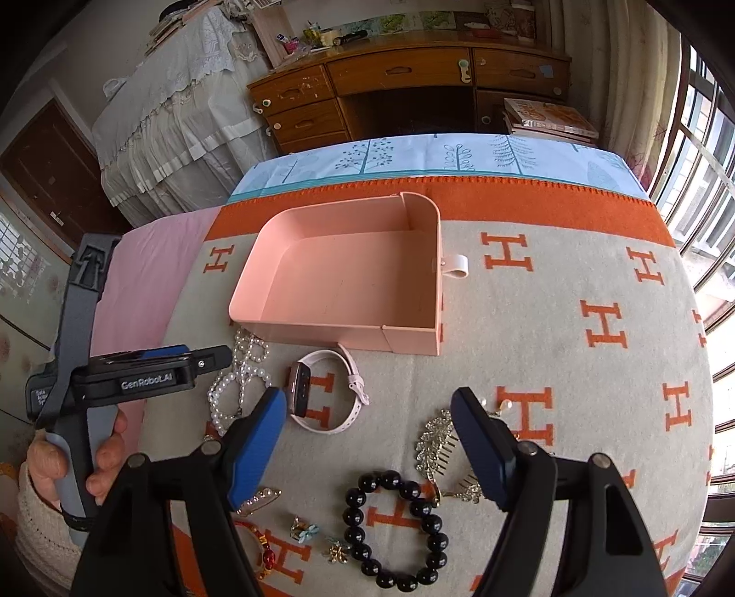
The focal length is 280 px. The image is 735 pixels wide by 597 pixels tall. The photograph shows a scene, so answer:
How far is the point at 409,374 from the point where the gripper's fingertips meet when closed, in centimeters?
8.7

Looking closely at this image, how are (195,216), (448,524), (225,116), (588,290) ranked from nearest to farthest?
(448,524)
(588,290)
(195,216)
(225,116)

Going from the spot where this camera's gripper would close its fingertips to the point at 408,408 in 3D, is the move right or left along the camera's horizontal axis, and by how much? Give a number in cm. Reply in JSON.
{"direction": "right", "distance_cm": 2.8}

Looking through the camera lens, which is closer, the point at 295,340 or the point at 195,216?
the point at 295,340

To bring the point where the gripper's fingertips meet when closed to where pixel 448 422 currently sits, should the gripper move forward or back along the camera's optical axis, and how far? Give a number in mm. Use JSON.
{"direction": "forward", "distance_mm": 54}

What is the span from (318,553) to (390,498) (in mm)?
79

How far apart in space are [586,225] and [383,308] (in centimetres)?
24.1

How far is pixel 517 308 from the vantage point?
21.0cm

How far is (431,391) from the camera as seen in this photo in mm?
201

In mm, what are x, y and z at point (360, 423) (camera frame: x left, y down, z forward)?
(6, 81, 202)

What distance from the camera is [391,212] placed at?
0.252 m

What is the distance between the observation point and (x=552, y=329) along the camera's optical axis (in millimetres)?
194

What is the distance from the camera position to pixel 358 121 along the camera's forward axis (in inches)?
38.12

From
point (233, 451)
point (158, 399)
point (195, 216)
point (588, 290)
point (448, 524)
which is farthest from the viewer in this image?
point (195, 216)

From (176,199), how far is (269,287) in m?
1.504

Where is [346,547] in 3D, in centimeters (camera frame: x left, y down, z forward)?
(1.6, 16.5, 15.0)

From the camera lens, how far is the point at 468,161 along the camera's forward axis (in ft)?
1.008

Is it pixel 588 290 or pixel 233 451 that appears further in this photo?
pixel 588 290

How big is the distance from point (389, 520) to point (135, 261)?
1.008 m

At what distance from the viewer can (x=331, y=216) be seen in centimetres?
26.7

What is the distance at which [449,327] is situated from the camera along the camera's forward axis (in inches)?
8.61

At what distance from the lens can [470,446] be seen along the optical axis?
8.2cm

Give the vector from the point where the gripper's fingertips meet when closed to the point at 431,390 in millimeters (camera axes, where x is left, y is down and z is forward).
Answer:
(-46, 18, 71)

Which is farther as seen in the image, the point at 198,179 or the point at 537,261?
the point at 198,179

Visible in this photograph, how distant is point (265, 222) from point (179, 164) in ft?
4.053

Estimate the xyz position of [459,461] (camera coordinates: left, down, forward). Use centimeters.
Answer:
(-6.4, 10.2, 17.2)

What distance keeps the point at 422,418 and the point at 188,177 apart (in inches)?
60.72
